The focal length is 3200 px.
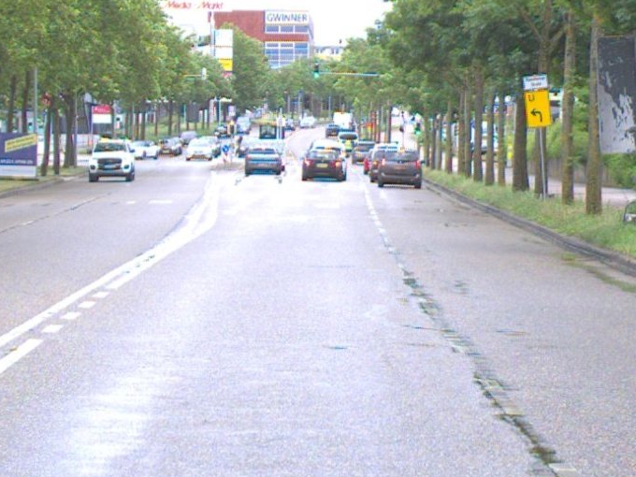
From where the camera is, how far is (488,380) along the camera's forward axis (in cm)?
2154

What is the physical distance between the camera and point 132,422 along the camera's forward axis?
57.2 ft

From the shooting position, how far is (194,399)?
19.0 meters

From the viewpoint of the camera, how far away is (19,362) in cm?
2165

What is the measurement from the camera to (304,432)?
677 inches
